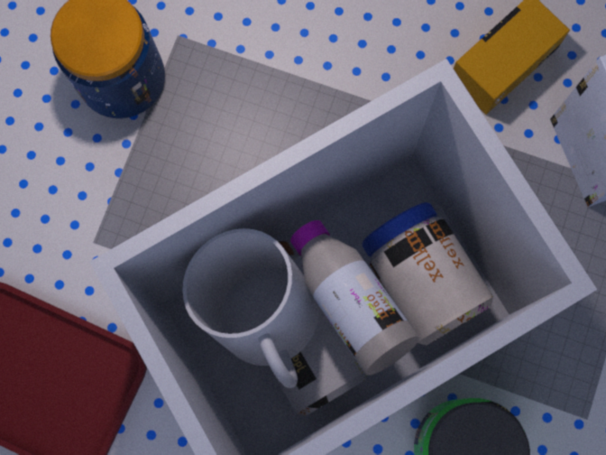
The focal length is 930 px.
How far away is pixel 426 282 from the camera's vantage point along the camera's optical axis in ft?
2.520

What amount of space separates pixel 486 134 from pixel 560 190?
0.247 m

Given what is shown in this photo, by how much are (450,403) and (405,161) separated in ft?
0.778

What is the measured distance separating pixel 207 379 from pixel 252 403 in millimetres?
47

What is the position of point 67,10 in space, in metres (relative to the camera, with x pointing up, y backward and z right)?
(0.189, -0.816, -0.206)

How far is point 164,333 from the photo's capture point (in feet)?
2.454

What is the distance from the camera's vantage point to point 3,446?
2.778 ft

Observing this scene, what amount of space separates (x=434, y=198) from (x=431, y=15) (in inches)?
7.40

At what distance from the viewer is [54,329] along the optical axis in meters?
0.874

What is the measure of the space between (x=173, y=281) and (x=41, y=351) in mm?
157

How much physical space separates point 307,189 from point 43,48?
1.113 ft

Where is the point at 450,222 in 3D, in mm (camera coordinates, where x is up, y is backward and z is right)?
(5, -889, 141)

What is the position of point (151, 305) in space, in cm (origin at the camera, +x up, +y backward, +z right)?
(-6.4, -76.8, -12.5)

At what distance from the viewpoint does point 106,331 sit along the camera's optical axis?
2.840ft

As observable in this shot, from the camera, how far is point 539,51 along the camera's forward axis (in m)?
0.875

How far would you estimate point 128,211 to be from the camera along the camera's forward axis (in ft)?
2.946

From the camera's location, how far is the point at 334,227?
890 mm

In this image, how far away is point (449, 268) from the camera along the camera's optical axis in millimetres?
771
